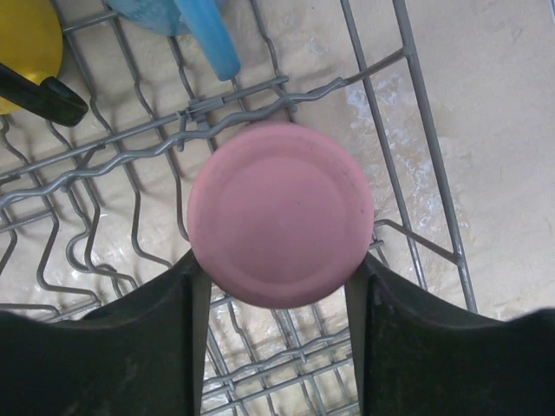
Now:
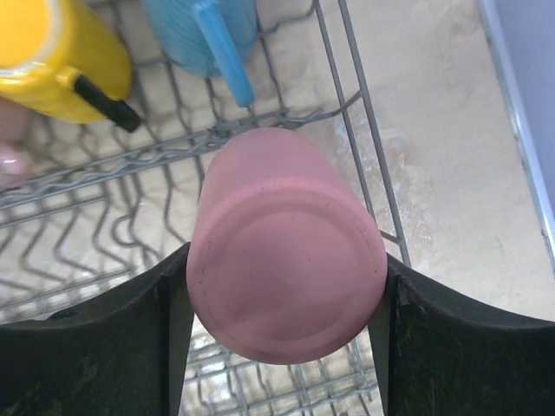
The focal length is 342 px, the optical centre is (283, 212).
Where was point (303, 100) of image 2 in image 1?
[302, 62]
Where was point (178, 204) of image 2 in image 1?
[150, 212]
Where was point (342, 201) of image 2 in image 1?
moved
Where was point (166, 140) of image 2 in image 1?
[124, 130]
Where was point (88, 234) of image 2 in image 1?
[37, 260]
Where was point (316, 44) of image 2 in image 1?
out of view
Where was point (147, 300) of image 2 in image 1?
on the gripper
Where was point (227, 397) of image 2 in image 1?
out of view
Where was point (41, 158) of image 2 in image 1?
out of view
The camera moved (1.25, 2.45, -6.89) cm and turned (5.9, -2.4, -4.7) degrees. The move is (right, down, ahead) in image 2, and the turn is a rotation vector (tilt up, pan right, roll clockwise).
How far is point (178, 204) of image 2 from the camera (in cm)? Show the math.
Match in image 1: (150, 212)
Lens distortion: small
Without the rotation = (150, 212) rotated by (-5.9, 2.4, 4.7) degrees = (165, 237)
Parallax in y = 237 − 204 = 33 px
Pixels from centre = 237 − 212 = 25 px
Depth = (focal length × move down − pixels from centre × move ahead) / parallax = (342 × 2.45 − 25 × (-6.89)) / 33 = (837.9 − (-172.25)) / 33 = 1010.15 / 33 = 30.6 cm
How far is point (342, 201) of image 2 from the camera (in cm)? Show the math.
Match in image 1: it moved, so can't triangulate
Estimated depth ≈ 9.9 cm
